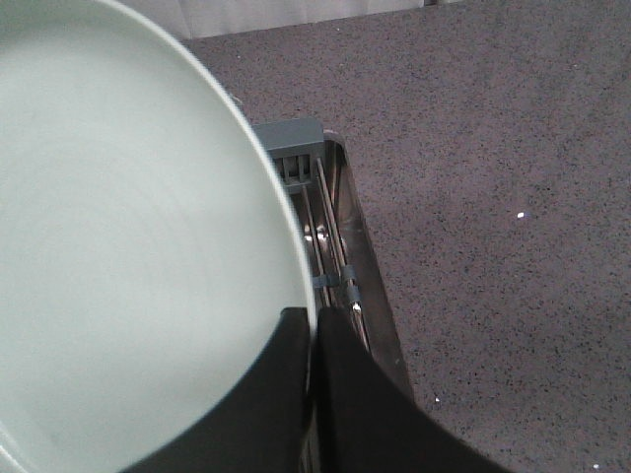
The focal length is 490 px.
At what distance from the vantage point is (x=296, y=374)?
86 millimetres

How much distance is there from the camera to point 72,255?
0.180m

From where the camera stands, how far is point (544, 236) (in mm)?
446

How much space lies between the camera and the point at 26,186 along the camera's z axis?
18.2cm

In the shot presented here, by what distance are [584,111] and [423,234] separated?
0.758ft

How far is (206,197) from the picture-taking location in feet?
0.511

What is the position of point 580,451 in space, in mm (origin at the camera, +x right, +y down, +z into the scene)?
(184, 162, 355)

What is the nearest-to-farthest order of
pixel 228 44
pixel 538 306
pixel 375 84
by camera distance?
pixel 538 306 → pixel 375 84 → pixel 228 44

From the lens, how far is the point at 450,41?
1.916 feet

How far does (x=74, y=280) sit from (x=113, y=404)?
4.8 cm

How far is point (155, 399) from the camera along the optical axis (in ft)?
0.570

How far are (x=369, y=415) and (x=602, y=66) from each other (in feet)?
1.985

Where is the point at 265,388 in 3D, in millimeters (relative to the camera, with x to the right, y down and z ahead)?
(-9, 27, 81)

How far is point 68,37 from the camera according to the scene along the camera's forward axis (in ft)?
0.519

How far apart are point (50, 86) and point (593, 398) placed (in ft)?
1.317

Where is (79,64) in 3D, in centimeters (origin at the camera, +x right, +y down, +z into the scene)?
(-7.9, -5.2, 16.1)

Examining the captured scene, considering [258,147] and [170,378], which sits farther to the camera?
[170,378]

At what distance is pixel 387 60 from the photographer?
22.52 inches

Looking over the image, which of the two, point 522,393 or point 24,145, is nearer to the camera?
point 24,145

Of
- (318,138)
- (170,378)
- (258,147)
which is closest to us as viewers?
(258,147)

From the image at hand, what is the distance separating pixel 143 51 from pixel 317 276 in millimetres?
348

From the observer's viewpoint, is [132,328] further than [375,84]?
No

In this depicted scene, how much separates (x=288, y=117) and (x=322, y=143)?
2.05 inches
